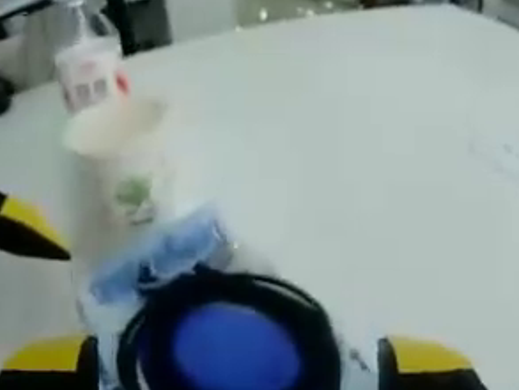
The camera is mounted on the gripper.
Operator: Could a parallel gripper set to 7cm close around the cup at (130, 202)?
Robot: Yes.
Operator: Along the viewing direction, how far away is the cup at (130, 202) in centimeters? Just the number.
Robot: 23.3
